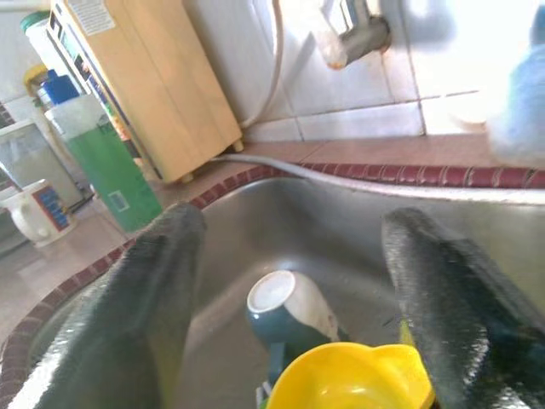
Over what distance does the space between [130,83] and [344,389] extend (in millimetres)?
436

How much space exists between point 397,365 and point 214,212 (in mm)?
293

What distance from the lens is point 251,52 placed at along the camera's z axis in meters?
0.48

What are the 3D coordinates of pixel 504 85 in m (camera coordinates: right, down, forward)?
(0.143, -0.073, 0.210)

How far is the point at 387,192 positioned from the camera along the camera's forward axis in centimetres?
29.1

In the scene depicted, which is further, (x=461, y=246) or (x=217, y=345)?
(x=217, y=345)

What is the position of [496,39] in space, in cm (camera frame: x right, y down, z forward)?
(17.0, -12.5, 25.8)

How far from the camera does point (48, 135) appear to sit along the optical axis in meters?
0.80

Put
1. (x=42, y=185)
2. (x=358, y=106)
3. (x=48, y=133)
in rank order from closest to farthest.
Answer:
1. (x=358, y=106)
2. (x=42, y=185)
3. (x=48, y=133)

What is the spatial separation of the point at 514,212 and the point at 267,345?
0.737 ft

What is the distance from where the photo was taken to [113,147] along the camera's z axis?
41.4 centimetres

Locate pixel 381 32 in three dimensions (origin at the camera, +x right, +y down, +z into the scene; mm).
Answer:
(99, -156, 310)

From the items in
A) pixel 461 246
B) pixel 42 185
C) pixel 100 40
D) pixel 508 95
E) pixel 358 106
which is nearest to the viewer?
pixel 461 246

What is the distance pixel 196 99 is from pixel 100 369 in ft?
1.61

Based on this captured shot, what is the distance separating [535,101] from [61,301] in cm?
45.3

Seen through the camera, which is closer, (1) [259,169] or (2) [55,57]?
(1) [259,169]

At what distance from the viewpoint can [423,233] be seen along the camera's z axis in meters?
0.08

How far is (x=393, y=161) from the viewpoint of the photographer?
32.1cm

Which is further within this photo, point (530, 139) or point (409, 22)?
point (409, 22)

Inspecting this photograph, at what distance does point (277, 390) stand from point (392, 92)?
297mm

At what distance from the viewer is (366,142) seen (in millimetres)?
388

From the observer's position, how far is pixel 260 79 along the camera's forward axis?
49.6 centimetres

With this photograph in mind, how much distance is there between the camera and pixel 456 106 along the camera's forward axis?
12.07 inches
